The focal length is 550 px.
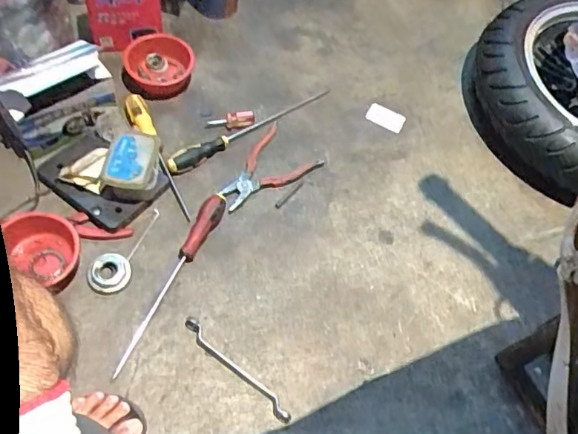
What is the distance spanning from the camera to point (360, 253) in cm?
90.7

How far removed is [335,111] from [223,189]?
279 mm

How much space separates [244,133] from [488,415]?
1.932ft

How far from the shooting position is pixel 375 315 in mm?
851

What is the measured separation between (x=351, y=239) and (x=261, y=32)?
47.5 cm

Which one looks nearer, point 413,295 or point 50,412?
point 50,412

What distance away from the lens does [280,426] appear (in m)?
0.749

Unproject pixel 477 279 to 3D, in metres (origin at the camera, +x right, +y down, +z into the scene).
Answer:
(0.308, 0.101, 0.907)

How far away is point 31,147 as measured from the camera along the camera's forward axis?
871mm

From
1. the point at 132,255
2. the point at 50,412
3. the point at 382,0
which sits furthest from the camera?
the point at 382,0

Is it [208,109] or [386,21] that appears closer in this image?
[208,109]

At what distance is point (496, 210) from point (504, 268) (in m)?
0.114

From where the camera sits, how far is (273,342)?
2.637 feet

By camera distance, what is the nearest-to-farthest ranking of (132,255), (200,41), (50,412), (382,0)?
(50,412) < (132,255) < (200,41) < (382,0)

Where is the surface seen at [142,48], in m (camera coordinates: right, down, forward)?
(-0.263, -0.302, 0.996)

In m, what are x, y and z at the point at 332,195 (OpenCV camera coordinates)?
(0.075, -0.038, 0.955)

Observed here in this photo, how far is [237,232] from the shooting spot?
88.5 cm

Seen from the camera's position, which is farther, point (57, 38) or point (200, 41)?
point (200, 41)

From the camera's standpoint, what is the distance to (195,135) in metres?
0.944

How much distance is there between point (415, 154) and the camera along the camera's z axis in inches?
39.62

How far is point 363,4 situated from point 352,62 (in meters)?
0.189

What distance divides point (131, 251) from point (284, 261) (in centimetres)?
23.6

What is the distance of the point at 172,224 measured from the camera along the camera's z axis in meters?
0.884
